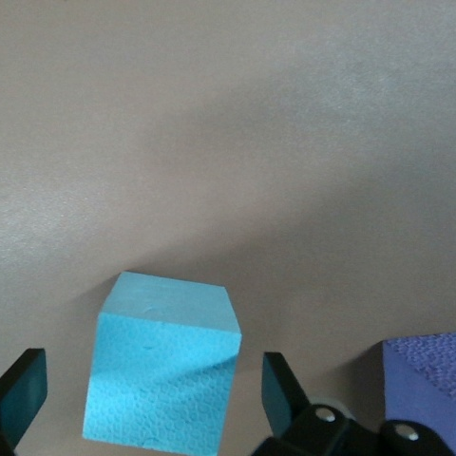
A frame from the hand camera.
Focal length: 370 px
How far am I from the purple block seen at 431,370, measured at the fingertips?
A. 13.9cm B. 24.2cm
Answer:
A
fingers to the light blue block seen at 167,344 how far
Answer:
2.2cm
